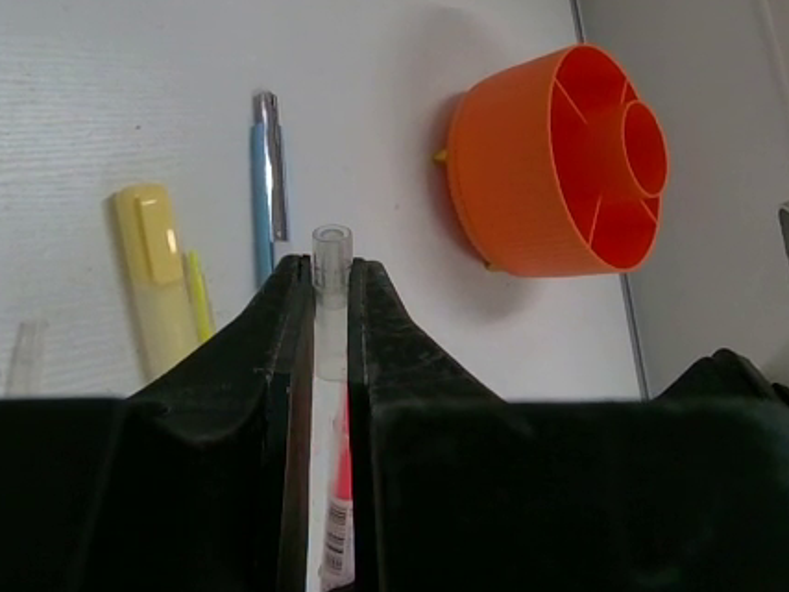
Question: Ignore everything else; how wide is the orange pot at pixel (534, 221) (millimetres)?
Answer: 142

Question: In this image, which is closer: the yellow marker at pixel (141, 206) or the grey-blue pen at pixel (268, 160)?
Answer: yellow marker

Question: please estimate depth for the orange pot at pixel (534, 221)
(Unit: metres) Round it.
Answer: 0.43

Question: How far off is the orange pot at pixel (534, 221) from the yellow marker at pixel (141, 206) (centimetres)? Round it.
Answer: 23

